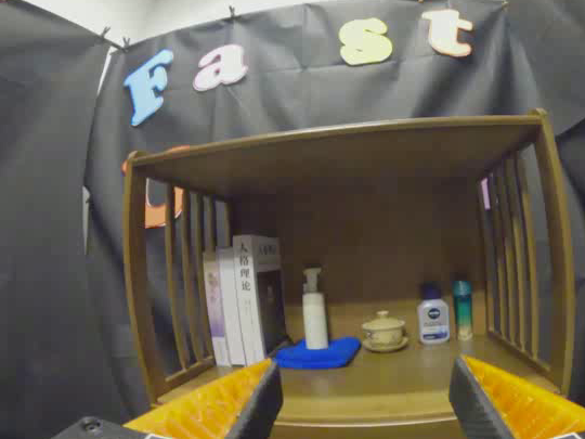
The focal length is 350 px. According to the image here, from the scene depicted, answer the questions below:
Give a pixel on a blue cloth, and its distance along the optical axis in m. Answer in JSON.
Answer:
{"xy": [326, 358], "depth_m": 0.544}

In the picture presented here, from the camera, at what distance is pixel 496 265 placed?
522mm

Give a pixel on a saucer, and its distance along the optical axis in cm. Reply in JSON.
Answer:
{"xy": [385, 348], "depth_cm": 57.3}

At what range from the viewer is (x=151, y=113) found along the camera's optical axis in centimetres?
124.3

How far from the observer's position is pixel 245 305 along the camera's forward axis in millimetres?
570

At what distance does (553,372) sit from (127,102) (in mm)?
1610

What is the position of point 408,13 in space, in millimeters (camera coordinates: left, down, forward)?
(-418, -987, 1142)

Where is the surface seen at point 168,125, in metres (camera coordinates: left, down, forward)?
(0.492, -0.403, 1.234)

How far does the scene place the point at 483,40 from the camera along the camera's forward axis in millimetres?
1028

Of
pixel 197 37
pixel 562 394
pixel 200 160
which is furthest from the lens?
pixel 197 37

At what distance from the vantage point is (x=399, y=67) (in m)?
1.109

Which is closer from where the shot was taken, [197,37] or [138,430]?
[138,430]

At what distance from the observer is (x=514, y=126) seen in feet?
1.128

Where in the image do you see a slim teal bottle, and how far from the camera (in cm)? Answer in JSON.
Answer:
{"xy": [463, 309], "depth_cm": 59.5}

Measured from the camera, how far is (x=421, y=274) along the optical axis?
0.643m

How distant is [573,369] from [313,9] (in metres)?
1.856

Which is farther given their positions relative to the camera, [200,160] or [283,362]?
[283,362]

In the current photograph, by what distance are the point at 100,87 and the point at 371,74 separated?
116.0 centimetres

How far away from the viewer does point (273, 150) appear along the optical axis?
1.447 ft

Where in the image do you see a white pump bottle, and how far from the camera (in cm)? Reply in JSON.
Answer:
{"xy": [315, 310], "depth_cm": 64.3}

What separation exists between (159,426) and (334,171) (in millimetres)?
505
